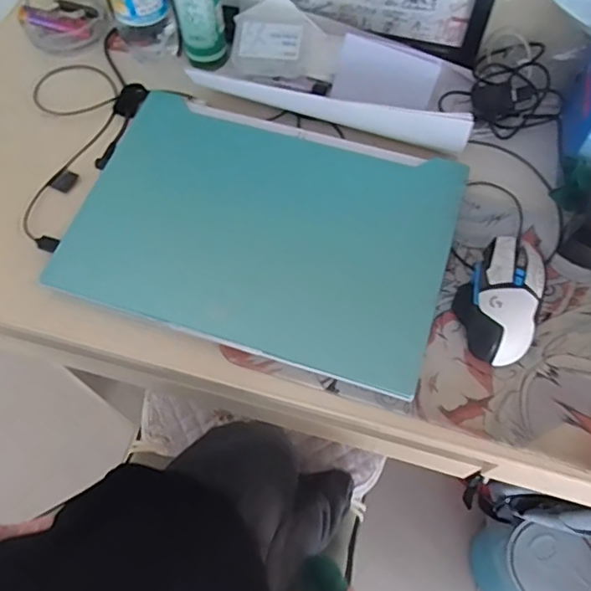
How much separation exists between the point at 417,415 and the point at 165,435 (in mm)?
460

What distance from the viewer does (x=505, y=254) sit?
1.618 feet

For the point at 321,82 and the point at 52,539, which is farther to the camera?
the point at 321,82

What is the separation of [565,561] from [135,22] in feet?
3.44

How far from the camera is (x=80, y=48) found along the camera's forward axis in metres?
0.66

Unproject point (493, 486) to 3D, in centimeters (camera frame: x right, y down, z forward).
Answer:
(34.5, 33.4, 95.1)

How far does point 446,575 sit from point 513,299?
2.738 feet

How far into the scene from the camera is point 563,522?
31.74 inches

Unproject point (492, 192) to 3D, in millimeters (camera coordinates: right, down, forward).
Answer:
(204, -106, 563)

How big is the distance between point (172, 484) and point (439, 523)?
0.71 m

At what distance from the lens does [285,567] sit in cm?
49.6

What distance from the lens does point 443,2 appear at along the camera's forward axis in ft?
1.86

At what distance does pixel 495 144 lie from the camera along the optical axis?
595mm

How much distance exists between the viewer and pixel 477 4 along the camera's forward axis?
55.4cm

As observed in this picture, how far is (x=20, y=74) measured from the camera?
2.066 feet

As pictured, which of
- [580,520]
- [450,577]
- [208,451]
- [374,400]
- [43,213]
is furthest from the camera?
[450,577]

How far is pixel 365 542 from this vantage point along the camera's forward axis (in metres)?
1.14

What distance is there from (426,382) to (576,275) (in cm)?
18.7

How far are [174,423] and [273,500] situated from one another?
0.26 metres

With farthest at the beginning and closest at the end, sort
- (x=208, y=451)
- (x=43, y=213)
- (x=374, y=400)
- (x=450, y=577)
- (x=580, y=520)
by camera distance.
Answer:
(x=450, y=577)
(x=580, y=520)
(x=208, y=451)
(x=43, y=213)
(x=374, y=400)

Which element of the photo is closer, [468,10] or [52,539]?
[52,539]

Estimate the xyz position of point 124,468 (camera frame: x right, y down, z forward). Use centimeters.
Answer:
(-19.6, 19.8, 62.5)

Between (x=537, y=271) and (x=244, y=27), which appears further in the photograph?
(x=244, y=27)
